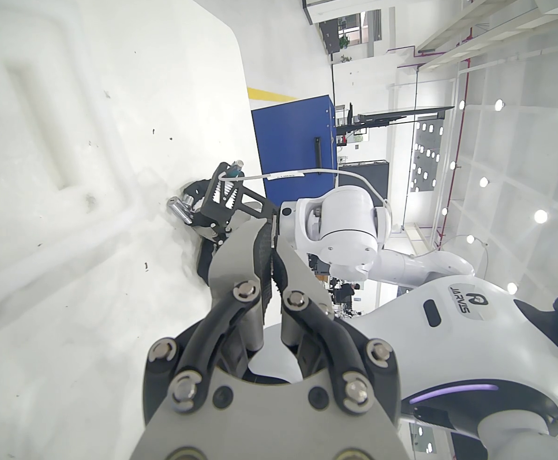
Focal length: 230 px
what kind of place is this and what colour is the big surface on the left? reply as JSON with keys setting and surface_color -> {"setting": "indoor robotics workspace", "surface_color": "white"}
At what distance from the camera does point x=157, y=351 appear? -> 6.9 cm
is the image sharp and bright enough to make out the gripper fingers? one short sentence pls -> Yes, the scene is brightly lit and the gripper fingers are clear.
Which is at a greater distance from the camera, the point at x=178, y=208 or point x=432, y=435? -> point x=432, y=435
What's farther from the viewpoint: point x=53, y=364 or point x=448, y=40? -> point x=448, y=40
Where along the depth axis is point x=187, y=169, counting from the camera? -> 38.0 cm
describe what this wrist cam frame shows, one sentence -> A grey and black gripper points toward a white surface, with a black mechanical gripper on a white robot arm ahead of it, a white robot body marked JARVIS at right, and a bright indoor space with a blue cabinet behind.
